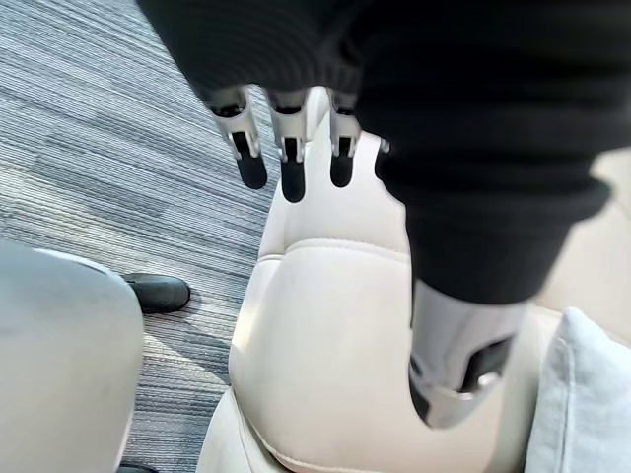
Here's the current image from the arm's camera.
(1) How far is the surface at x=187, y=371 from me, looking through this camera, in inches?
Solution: 21.7 in.
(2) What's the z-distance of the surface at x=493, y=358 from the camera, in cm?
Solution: 7.5 cm.
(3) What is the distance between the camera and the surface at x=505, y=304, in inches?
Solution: 2.6 in.
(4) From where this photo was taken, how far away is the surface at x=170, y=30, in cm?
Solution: 6.4 cm.
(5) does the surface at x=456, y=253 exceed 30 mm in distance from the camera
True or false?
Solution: True.
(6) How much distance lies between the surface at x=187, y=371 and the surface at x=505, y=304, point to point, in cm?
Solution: 60.9 cm.
